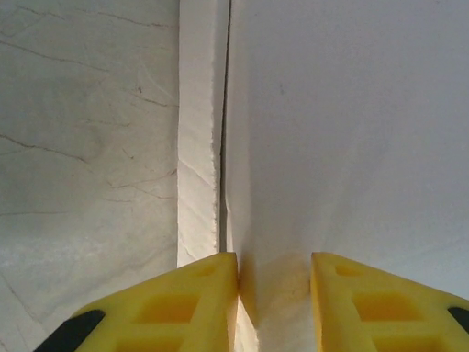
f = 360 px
1. How far must the arm move sideways so the gripper is aligned with the box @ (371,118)?
1.1 inches right
2. If we only count the gripper's forward direction, how far is the box from the fingertips?
1.1 inches
3. Quick one: in the hand's frame, is the box up or down from the tool line, and how far?
1.2 inches up
